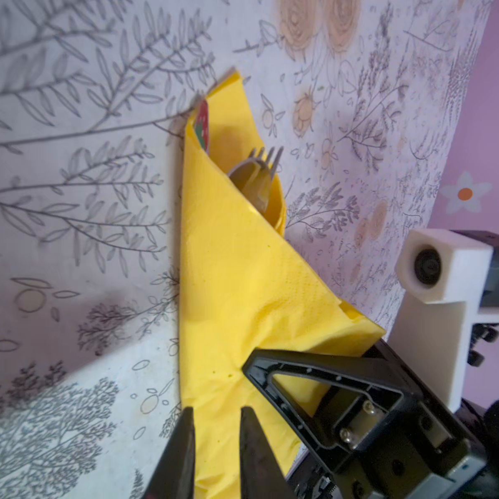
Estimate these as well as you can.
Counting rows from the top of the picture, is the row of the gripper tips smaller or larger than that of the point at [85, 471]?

smaller

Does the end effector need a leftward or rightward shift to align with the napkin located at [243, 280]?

right

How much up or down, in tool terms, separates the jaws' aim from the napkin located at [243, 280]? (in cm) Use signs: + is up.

2.8

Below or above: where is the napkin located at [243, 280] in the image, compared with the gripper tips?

above

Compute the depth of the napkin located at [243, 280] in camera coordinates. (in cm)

11.9

